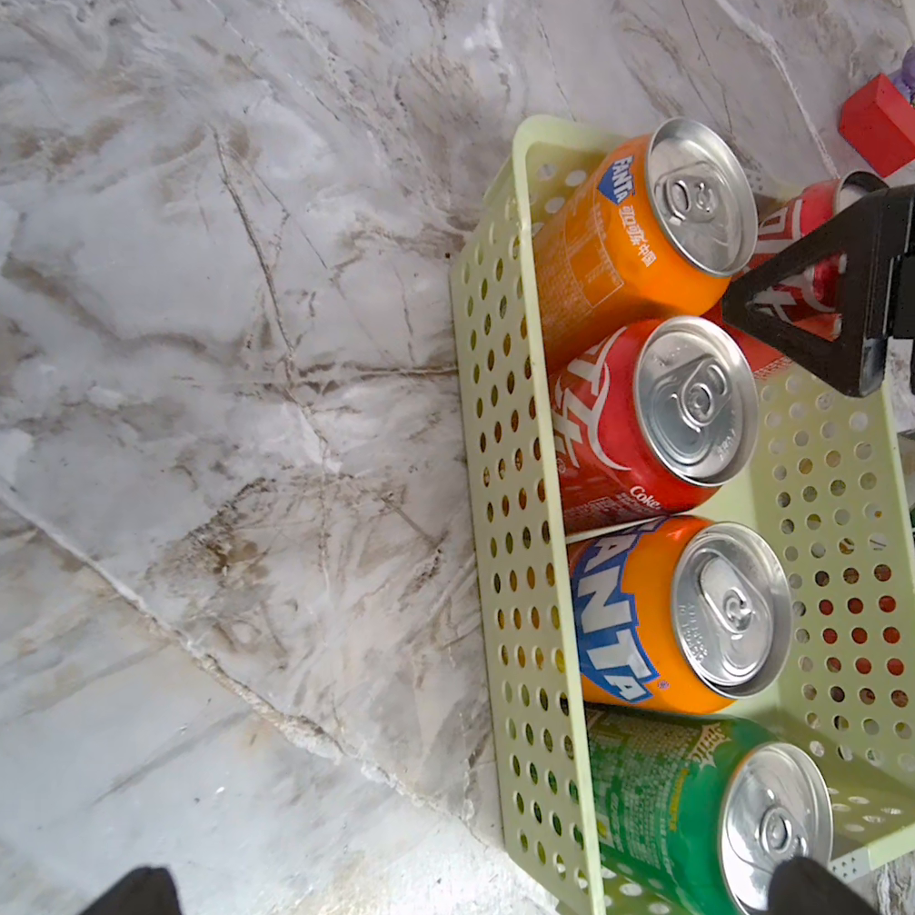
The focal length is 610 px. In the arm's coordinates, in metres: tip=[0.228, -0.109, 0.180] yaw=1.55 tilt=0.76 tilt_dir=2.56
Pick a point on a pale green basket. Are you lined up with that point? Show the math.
Pale green basket: pixel (819, 492)
Going straight down, the gripper lands at: (281, 746)
Gap right in the picture: about 0.278 m
Gap up in the picture: about 0.116 m
Picture right, in the arm's axes = (cos(yaw), sin(yaw)) = (cos(1.55), sin(1.55)) = (0.021, 1.000)
Picture up, in the arm's axes = (-sin(yaw), cos(yaw)) = (-1.000, 0.021)
Move = gap right * picture right + gap up * picture up = 0.278 * (0.021, 1.000) + 0.116 * (-1.000, 0.021) = (-0.110, 0.280) m
Goal = tip + move = (0.228, -0.109) + (-0.110, 0.280) = (0.118, 0.171) m
Length of the move = sqrt((-0.110)^2 + 0.280^2) = 0.301 m
Lined up (within 0.02 m)? 0.301 >= 0.02, so no
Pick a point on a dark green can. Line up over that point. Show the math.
Dark green can: pixel (710, 799)
Going straight down, the gripper lands at: (281, 746)
Gap right in the picture: about 0.111 m
Gap up in the picture: about -0.009 m
Picture right, in the arm's axes = (cos(yaw), sin(yaw)) = (cos(1.55), sin(1.55)) = (0.021, 1.000)
Picture up, in the arm's axes = (-sin(yaw), cos(yaw)) = (-1.000, 0.021)
Move = gap right * picture right + gap up * picture up = 0.111 * (0.021, 1.000) + (-0.009) * (-1.000, 0.021) = (0.011, 0.111) m
Goal = tip + move = (0.228, -0.109) + (0.011, 0.111) = (0.239, 0.002) m
Length of the move = sqrt(0.011^2 + 0.111^2) = 0.112 m
Lined up to begin with (within 0.02 m)? 0.112 >= 0.02, so no
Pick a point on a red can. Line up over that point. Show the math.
Red can: pixel (655, 404)
Going straight down, the gripper lands at: (281, 746)
Gap right in the picture: about 0.093 m
Gap up in the picture: about 0.108 m
Picture right, in the arm's axes = (cos(yaw), sin(yaw)) = (cos(1.55), sin(1.55)) = (0.021, 1.000)
Picture up, in the arm's axes = (-sin(yaw), cos(yaw)) = (-1.000, 0.021)
Move = gap right * picture right + gap up * picture up = 0.093 * (0.021, 1.000) + 0.108 * (-1.000, 0.021) = (-0.106, 0.095) m
Goal = tip + move = (0.228, -0.109) + (-0.106, 0.095) = (0.122, -0.014) m
Length of the move = sqrt((-0.106)^2 + 0.095^2) = 0.142 m
Lined up to begin with (within 0.02 m)? 0.142 >= 0.02, so no
